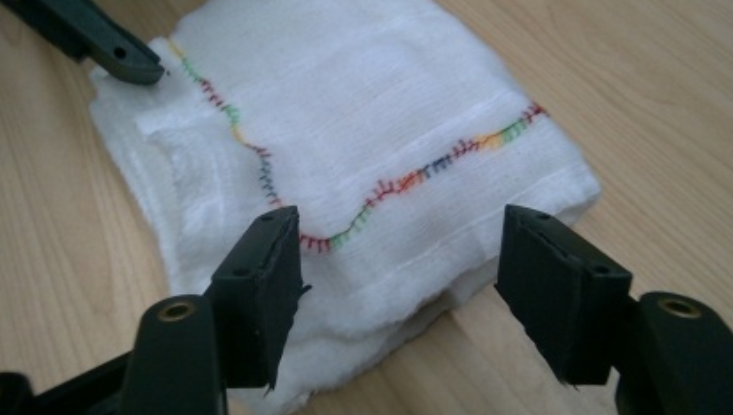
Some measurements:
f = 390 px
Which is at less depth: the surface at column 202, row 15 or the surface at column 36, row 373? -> surface at column 36, row 373
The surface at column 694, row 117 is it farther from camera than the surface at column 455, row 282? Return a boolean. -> true
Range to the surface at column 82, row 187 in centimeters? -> 14.3
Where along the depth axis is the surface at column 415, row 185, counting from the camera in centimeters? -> 11.4
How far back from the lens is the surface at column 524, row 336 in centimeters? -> 12.3
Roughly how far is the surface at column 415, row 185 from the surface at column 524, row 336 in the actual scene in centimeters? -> 6.1
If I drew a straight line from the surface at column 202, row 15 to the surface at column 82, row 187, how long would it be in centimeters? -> 7.9
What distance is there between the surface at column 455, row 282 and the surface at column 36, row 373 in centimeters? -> 12.7
